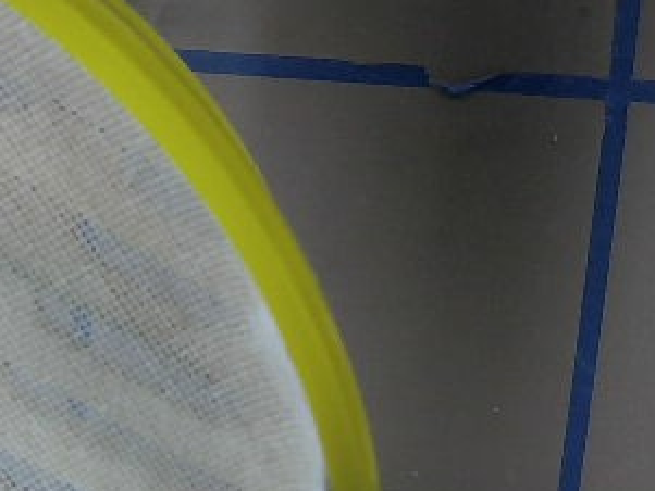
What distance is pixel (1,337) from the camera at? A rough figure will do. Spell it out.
seventeen centimetres
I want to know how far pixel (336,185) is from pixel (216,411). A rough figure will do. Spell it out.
thirty centimetres
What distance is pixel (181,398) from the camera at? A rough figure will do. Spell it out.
seventeen centimetres
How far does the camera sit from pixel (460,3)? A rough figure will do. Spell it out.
forty-four centimetres
